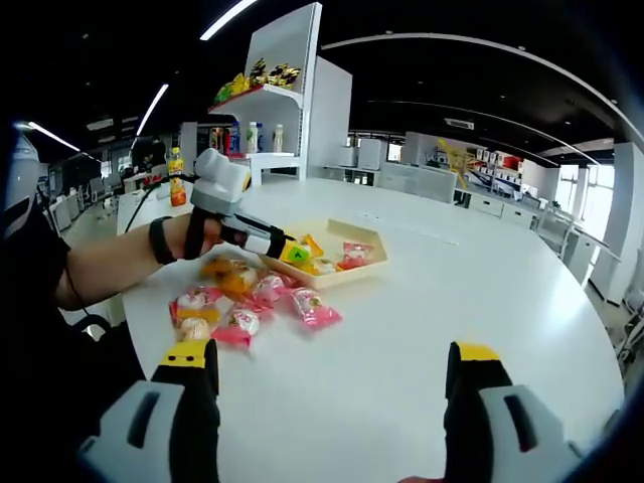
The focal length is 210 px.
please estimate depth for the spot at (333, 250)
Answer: 37.4 cm.
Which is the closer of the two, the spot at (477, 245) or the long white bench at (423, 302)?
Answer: The long white bench at (423, 302).
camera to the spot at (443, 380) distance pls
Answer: 14.6 cm.
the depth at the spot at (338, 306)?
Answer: 24.8 cm.
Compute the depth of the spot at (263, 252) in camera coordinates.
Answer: 25.9 cm.
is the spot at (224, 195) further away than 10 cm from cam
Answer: Yep.
